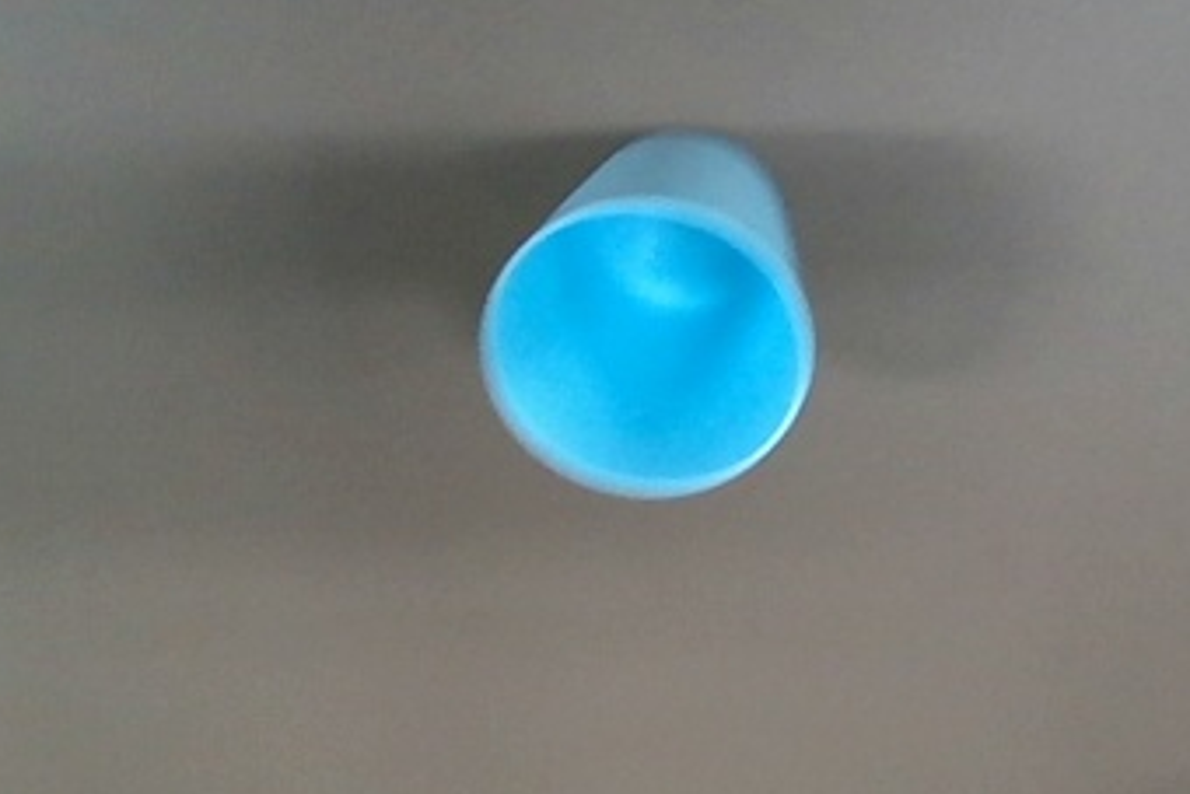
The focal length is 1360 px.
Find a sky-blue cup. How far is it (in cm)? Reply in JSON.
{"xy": [649, 365], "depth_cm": 37.8}
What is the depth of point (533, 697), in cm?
47.5
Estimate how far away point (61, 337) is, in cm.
41.5
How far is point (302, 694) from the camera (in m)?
0.479
